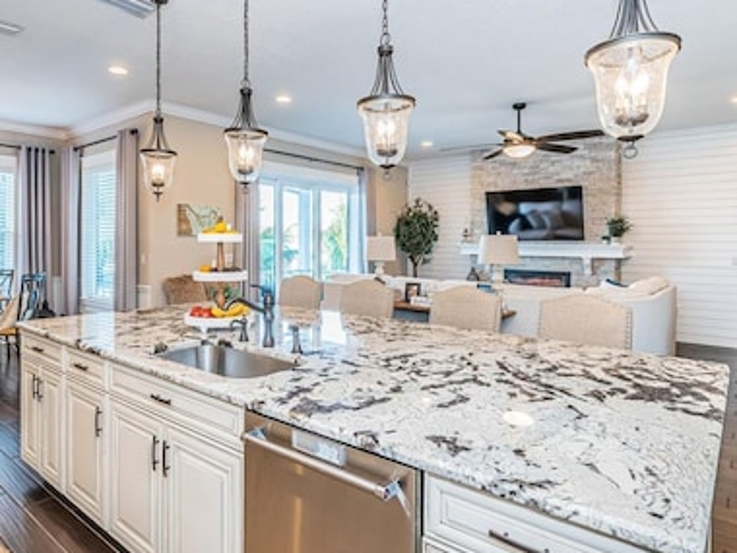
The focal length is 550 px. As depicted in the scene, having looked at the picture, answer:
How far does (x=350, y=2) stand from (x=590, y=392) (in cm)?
285

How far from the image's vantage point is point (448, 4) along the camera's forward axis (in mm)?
3653

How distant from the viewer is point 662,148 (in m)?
7.95

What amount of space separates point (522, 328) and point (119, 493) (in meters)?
3.98

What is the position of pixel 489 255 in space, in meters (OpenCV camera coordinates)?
(1.29, -0.23, 6.17)

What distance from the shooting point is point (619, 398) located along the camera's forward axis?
177cm

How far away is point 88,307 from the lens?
6659mm

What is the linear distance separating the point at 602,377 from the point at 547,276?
6888 millimetres

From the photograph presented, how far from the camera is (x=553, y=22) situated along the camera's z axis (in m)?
4.01

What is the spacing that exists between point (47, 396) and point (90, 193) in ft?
15.5

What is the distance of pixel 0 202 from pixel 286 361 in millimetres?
6122

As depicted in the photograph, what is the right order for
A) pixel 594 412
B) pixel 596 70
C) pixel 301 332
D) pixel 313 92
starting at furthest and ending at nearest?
pixel 313 92
pixel 301 332
pixel 596 70
pixel 594 412

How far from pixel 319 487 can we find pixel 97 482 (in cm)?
139

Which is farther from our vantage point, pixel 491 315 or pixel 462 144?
pixel 462 144

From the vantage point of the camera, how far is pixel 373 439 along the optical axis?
4.32 feet

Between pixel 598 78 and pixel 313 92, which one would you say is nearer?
pixel 598 78

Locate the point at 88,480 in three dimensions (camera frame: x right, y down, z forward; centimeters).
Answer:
(-127, 92, 234)

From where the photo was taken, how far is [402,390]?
1.76 m

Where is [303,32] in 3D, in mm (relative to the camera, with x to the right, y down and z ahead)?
(-490, -1777, 4004)

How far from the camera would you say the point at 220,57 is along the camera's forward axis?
444 centimetres

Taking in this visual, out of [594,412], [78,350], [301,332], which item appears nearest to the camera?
[594,412]

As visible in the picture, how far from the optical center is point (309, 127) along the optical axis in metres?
7.17

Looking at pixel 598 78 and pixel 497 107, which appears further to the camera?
pixel 497 107
